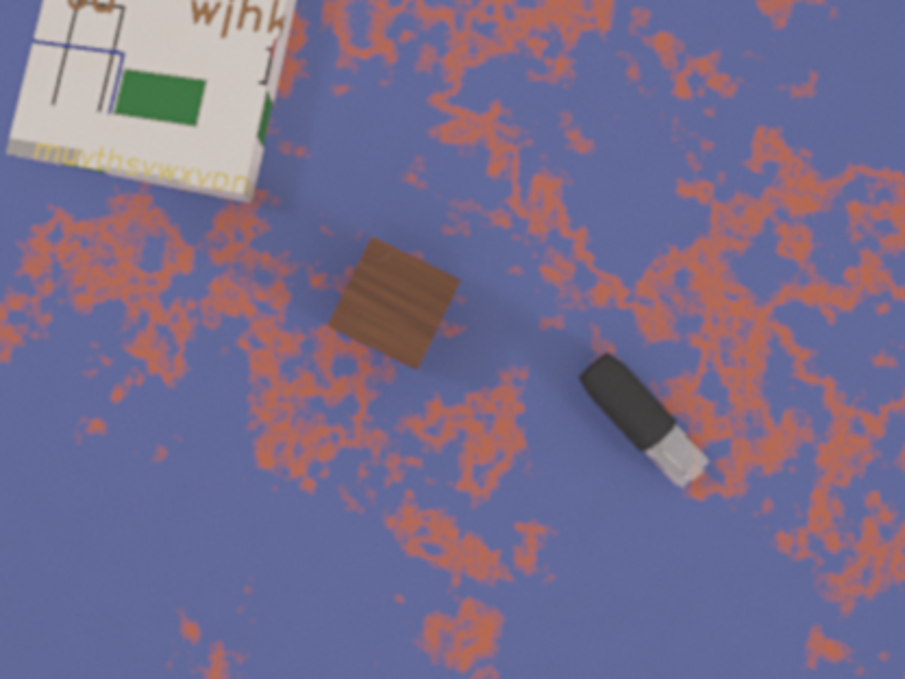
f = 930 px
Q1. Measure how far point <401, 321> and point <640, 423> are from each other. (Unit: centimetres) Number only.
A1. 8.0

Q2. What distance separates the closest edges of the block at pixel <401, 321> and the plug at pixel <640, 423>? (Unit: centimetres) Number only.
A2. 4.7

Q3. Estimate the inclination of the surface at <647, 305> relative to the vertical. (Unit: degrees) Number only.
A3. 90

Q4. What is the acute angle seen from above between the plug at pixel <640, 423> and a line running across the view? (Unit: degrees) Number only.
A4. 48

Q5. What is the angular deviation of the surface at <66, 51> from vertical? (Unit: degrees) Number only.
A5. 78

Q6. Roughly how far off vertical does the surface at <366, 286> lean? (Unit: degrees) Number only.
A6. 90

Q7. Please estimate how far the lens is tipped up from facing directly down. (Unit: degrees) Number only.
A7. 4

